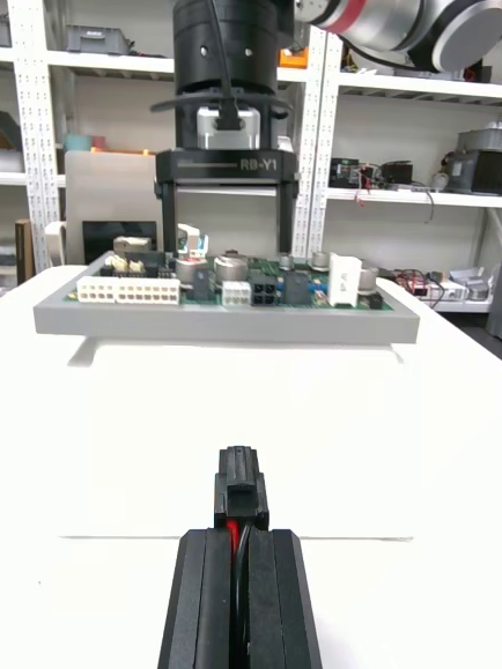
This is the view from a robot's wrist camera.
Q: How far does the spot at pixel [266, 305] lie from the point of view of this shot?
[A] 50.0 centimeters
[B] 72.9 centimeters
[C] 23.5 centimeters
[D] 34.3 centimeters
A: C
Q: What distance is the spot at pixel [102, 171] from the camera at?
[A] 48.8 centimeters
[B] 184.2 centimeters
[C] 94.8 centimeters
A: B
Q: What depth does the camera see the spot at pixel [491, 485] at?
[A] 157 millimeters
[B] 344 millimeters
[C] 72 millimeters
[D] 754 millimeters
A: B
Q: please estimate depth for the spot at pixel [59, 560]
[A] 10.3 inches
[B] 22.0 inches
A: A
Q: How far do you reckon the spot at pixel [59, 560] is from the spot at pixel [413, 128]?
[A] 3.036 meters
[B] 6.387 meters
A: A
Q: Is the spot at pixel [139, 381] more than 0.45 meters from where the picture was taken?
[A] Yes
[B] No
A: B
